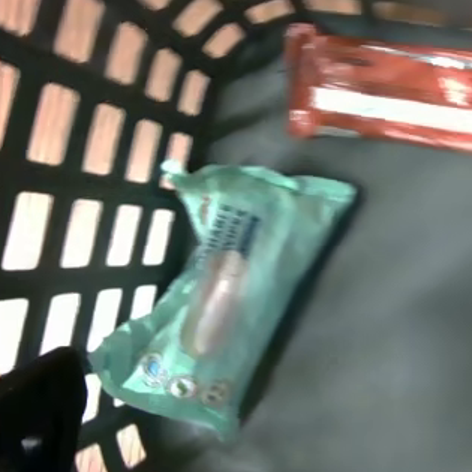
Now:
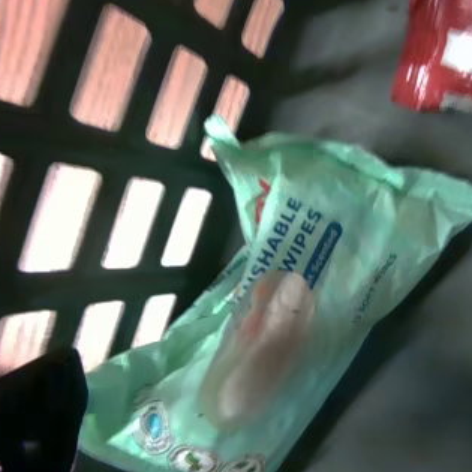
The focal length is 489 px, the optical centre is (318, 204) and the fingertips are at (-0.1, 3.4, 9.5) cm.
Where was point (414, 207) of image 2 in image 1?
[306, 200]
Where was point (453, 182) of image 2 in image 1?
[330, 182]
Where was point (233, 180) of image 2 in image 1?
[185, 198]
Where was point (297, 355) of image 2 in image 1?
[241, 304]
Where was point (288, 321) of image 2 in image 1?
[231, 282]
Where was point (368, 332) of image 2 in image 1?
[290, 291]
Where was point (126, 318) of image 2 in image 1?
[124, 300]
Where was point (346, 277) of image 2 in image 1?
[267, 250]
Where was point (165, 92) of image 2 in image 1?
[134, 147]
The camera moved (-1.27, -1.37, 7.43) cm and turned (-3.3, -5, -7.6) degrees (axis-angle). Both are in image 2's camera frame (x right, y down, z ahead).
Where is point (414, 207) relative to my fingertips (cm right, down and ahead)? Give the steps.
In image 1: (306, 200)
Lens distortion: small
Without the rotation = (306, 200) rotated by (3.3, 5, 7.6) degrees = (351, 173)
Disparity in x = 351 - 414 = -63 px
Pixels from centre = 351 - 318 = 33 px
Depth = (focal length * move right - pixels from centre * move ahead) / disparity = (489 * (-1.27) - 33 * 7.43) / (-63) = (-621.03 - 245.19) / (-63) = -866.22 / (-63) = 13.7 cm
Right of the camera = (x - centre x) * depth / focal length = (414 - 318) * 13.7 / 489 = 2.7 cm
Down from the camera = (y - centre y) * depth / focal length = (207 - 204) * 13.7 / 489 = 0.1 cm
From the fingertips = (right, down, depth) - fingertips = (2.7, 0.1, 13.7) - (-0.1, 3.4, 9.5) = (2.8, -3.3, 4.2) cm
Would the fingertips close on that exact spot? no
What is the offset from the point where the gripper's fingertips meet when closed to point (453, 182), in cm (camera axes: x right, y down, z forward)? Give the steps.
In image 1: (330, 182)
Lens distortion: small
Without the rotation = (330, 182) rotated by (3.3, 5, 7.6) degrees = (378, 158)
Disparity in x = 378 - 453 = -75 px
Pixels from centre = 378 - 318 = 60 px
Depth = (focal length * move right - pixels from centre * move ahead) / disparity = (489 * (-1.27) - 60 * 7.43) / (-75) = (-621.03 - 445.8) / (-75) = -1066.83 / (-75) = 14.2 cm
Right of the camera = (x - centre x) * depth / focal length = (453 - 318) * 14.2 / 489 = 3.9 cm
Down from the camera = (y - centre y) * depth / focal length = (182 - 204) * 14.2 / 489 = -0.6 cm
From the fingertips = (right, down, depth) - fingertips = (3.9, -0.6, 14.2) - (-0.1, 3.4, 9.5) = (4.0, -4.0, 4.7) cm
Would the fingertips close on that exact spot? no
